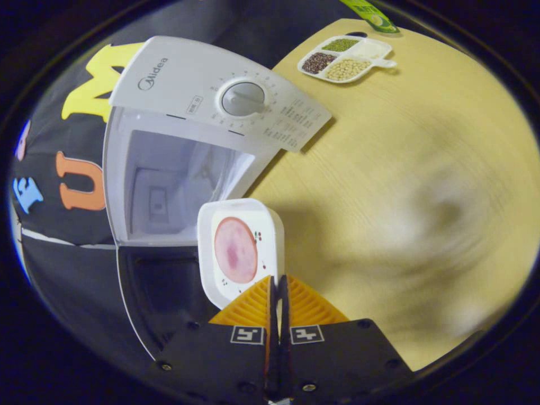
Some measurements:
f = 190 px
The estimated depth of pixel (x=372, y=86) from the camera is 16 cm.
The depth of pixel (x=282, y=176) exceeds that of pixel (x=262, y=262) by 10 cm.
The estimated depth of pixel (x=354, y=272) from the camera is 17 cm.
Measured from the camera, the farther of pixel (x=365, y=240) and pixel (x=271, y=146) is pixel (x=271, y=146).
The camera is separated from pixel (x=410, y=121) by 13 cm.
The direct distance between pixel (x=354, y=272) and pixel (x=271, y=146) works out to 20 cm.
